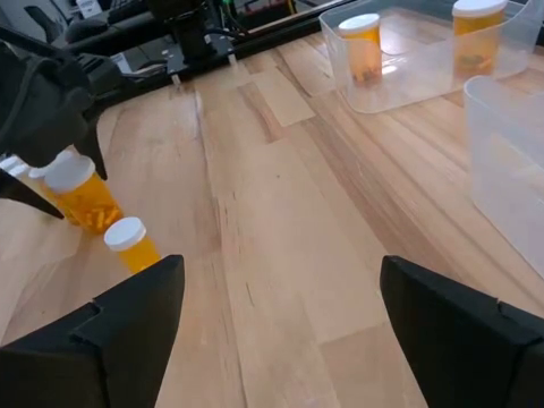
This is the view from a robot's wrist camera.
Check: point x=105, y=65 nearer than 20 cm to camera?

No.

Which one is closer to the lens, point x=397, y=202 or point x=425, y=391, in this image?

Point x=425, y=391.

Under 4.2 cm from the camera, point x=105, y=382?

No.

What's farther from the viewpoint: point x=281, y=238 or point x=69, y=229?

Point x=69, y=229.

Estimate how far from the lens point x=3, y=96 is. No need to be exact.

23 cm.

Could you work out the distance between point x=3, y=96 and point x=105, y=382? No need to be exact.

25 cm.

